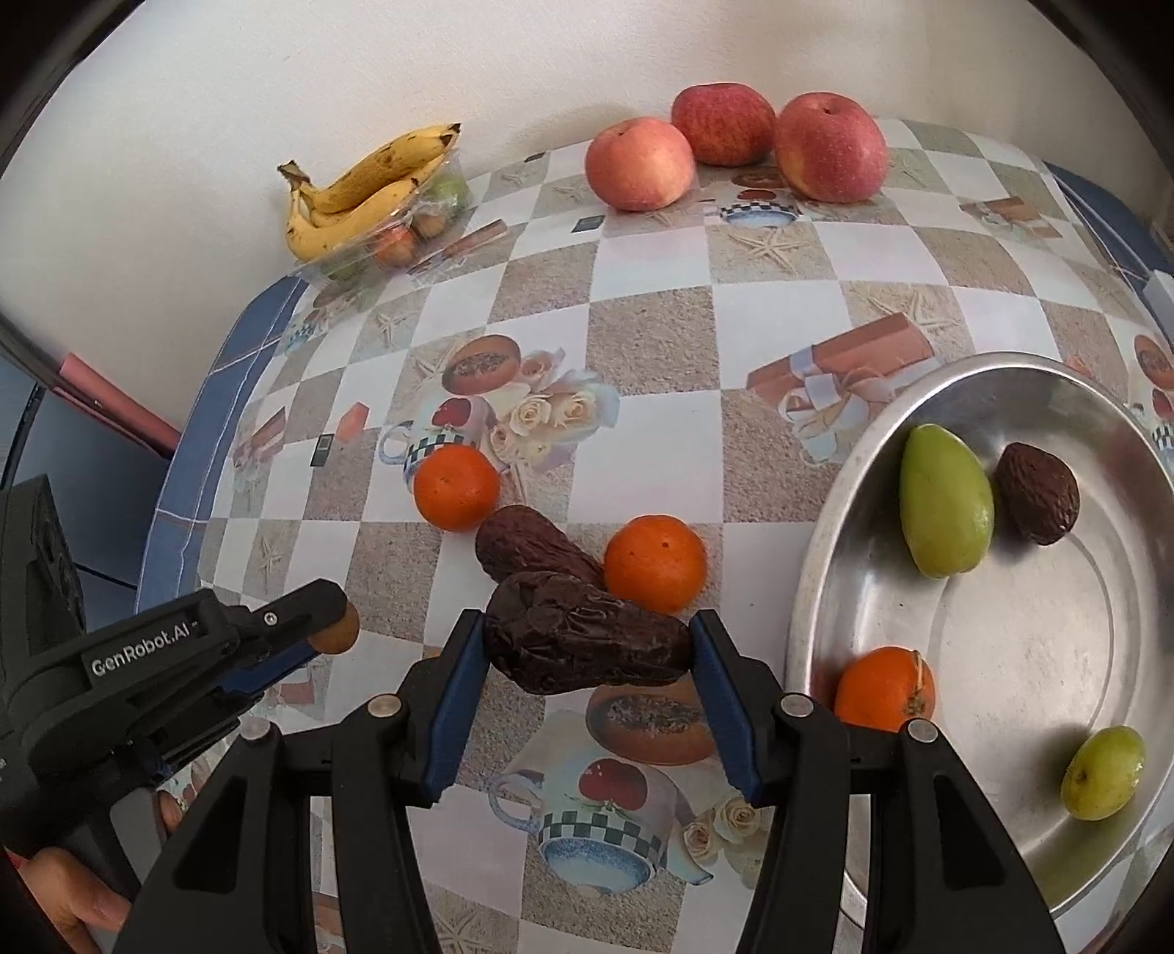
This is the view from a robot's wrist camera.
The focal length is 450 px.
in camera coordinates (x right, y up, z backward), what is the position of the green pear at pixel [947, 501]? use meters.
(0.115, 0.001, -0.109)
